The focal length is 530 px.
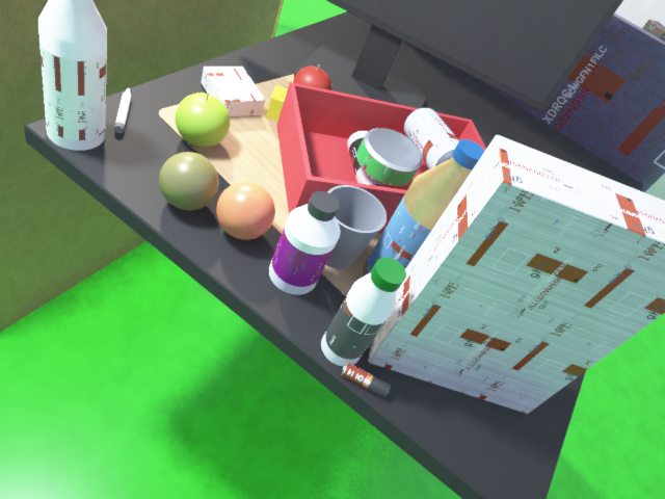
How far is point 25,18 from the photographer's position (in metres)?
0.794

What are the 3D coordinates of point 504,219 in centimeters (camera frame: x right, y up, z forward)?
(13.2, 2.3, 40.6)

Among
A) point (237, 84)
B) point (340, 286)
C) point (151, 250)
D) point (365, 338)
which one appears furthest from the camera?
point (151, 250)

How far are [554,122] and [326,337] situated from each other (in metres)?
0.798

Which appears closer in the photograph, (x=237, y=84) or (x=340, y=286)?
(x=340, y=286)

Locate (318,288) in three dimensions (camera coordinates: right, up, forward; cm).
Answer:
(-1.6, -4.5, 61.5)

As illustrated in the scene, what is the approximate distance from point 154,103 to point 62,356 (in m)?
0.765

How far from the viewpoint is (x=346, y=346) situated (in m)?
0.530

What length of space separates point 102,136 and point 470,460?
1.834 ft

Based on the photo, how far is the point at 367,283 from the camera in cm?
48.5

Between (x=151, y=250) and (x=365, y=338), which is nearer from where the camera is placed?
(x=365, y=338)

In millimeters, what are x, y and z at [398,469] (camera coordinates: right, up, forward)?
(163, -544, 1313)

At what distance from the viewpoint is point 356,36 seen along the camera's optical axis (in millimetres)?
1082

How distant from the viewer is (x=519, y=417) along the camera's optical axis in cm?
58.7

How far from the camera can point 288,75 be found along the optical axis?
89.9cm

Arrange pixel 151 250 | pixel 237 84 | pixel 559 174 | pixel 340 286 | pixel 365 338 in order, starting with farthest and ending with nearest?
pixel 151 250
pixel 237 84
pixel 340 286
pixel 365 338
pixel 559 174

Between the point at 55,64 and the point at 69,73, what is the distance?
0.014 meters

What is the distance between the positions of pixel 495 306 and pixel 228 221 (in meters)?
0.295

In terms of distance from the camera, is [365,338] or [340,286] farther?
[340,286]

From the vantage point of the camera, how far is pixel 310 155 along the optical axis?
768mm

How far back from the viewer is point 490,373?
0.549m

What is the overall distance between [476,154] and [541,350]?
19.9 cm

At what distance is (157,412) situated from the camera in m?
1.215
